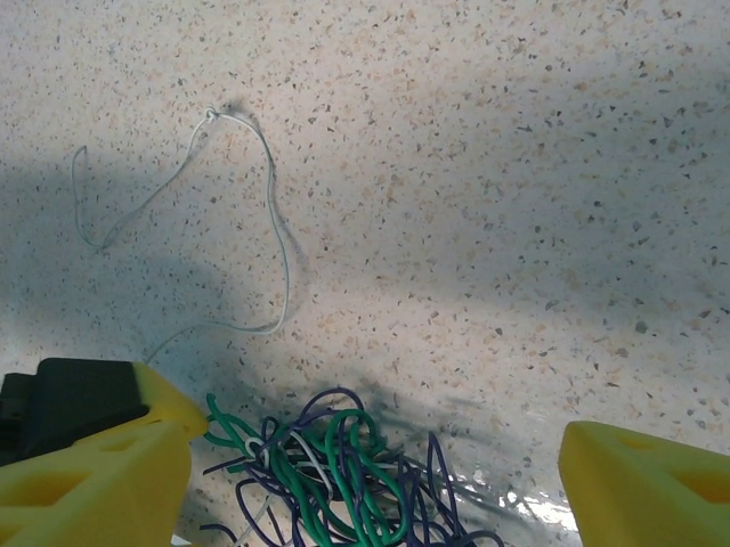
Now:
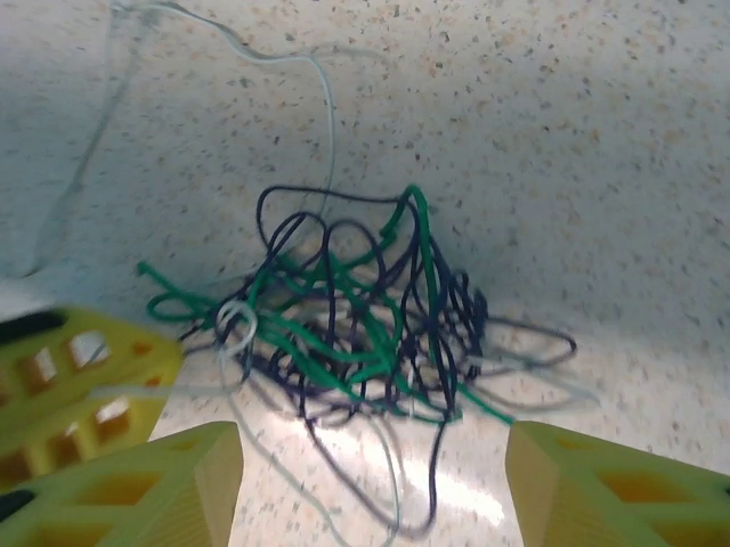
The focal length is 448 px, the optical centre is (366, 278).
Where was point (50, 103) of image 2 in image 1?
[75, 146]
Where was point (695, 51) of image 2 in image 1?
out of view
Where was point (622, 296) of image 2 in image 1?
[463, 131]
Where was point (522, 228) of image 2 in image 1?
[376, 107]
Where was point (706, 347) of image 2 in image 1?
[543, 148]
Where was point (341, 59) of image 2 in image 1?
[235, 39]
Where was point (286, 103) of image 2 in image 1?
[207, 84]
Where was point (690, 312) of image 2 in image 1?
[521, 123]
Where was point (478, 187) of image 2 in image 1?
[338, 90]
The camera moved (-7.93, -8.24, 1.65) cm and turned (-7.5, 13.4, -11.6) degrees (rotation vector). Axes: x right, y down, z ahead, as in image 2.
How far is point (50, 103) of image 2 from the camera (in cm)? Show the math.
Same point in image 1: (75, 146)
Lens distortion: small
Without the rotation = (75, 146) rotated by (7.5, -13.4, 11.6) degrees = (-80, -44)
Disparity in y = -44 - 103 = -147 px
Pixels from centre = -44 - 278 = -322 px
Depth = (focal length * move down - pixels from centre * move ahead) / disparity = (448 * (-8.24) - (-322) * 1.65) / (-147) = (-3691.52 - (-531.3)) / (-147) = -3160.22 / (-147) = 21.5 cm
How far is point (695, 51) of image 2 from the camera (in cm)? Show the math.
Same point in image 1: out of view, so can't triangulate
Depth: about 14.8 cm
